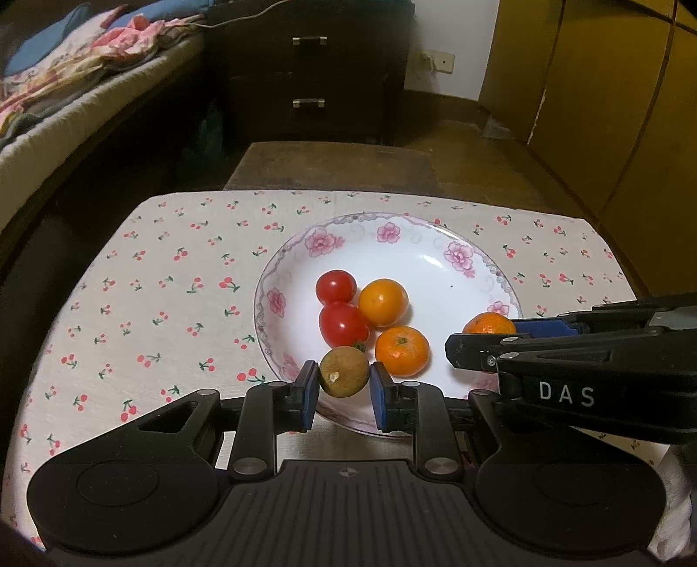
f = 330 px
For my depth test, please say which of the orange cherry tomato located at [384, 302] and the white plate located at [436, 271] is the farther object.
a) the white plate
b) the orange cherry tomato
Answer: a
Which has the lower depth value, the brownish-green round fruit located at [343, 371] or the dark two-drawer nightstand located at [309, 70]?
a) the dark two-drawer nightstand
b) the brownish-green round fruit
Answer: b
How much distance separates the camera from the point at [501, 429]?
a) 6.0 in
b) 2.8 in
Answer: b
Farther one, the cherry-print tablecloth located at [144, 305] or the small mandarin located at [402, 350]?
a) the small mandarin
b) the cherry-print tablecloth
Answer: b
